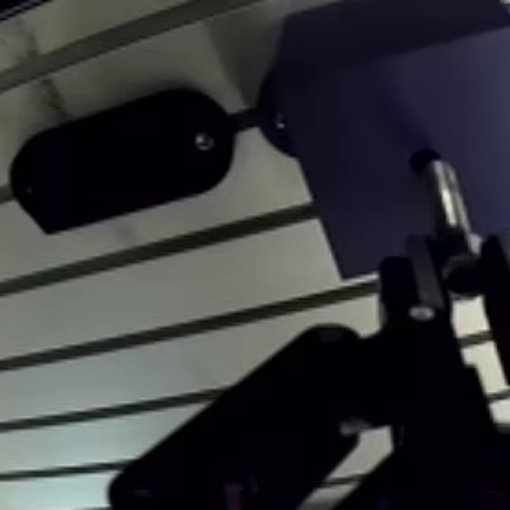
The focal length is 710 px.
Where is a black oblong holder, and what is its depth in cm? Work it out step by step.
Position in the image: (120, 159)
Edge pixels: (107, 111), (140, 209)
Apparent span = √((140 - 107)² + (209 - 111)²) = 103 px
Real span ≈ 4.4 cm
Depth = focal length × real span / apparent span = 710 × 4.4 / 103 = 30.3 cm
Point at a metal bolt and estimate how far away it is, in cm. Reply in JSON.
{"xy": [442, 201], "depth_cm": 19.1}
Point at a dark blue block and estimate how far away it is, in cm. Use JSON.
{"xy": [415, 100], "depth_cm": 20.7}
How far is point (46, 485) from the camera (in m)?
0.427
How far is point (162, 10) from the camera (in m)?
0.259
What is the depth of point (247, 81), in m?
0.277
